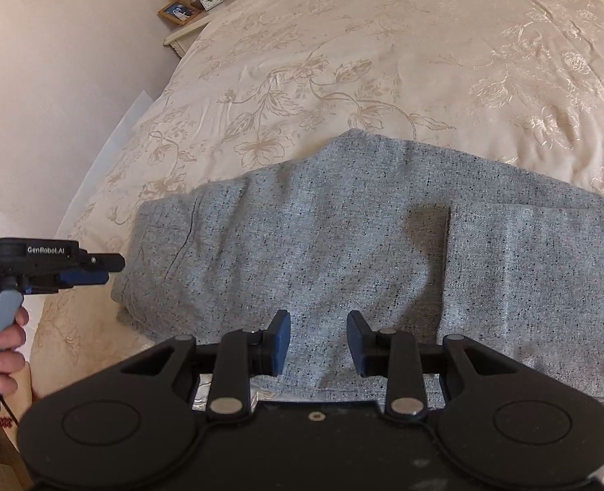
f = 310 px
Q1. Between the pants @ (351, 239) and the nightstand @ (186, 32), which is nearer the lens?
A1. The pants.

Q2. Tell me how far into the scene the spot at (484, 249) sits, measured from the camera. I need it in m.
A2. 0.212 m.

Q3. how far behind the spot at (405, 293), depth-wise, is the spot at (176, 28)? I need it in m.
A3. 1.146 m.

